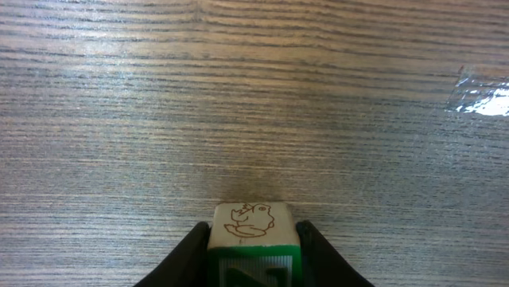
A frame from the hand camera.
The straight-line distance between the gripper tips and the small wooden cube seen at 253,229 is 11 mm.
